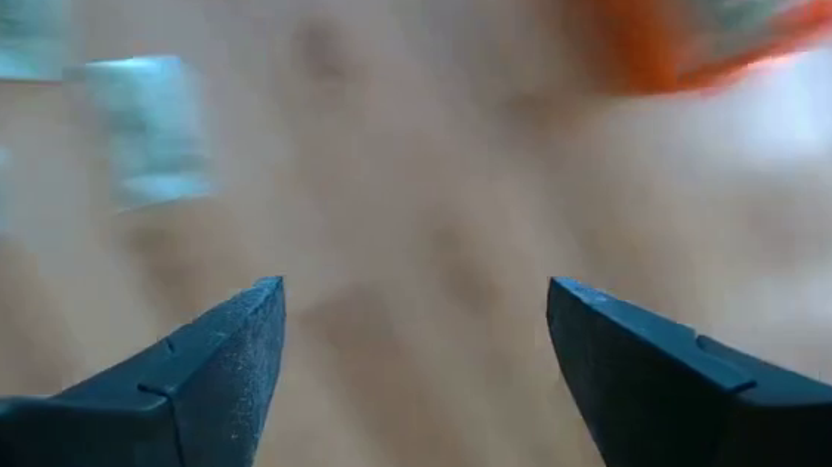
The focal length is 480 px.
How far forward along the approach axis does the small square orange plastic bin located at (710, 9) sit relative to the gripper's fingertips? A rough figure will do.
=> about 17 centimeters
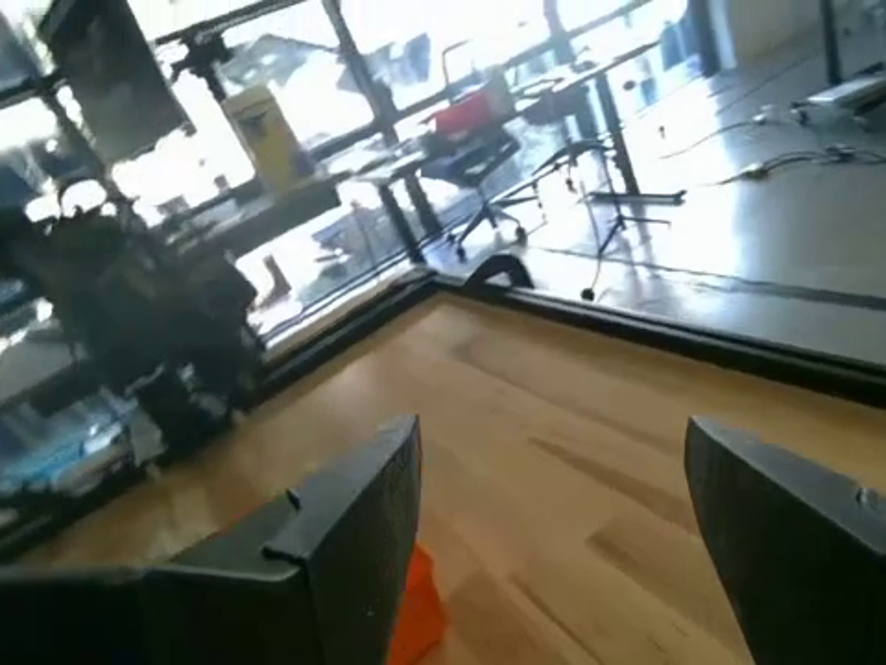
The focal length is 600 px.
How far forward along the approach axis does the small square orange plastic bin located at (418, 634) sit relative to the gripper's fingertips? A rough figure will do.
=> about 16 centimeters
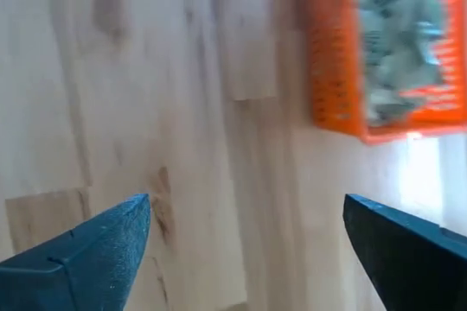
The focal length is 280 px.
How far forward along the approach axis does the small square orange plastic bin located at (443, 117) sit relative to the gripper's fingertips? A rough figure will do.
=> about 11 centimeters
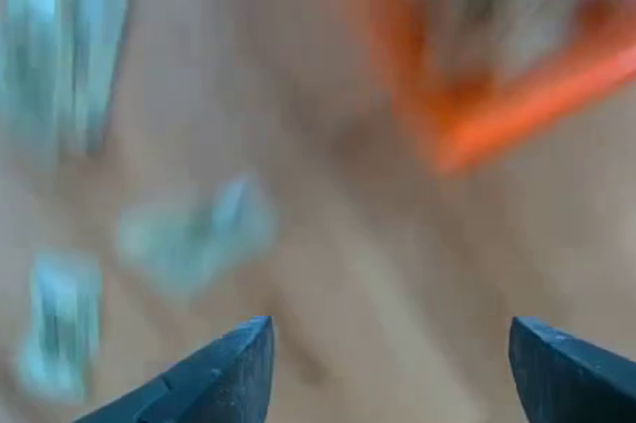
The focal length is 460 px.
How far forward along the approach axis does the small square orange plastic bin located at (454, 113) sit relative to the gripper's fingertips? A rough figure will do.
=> about 8 centimeters
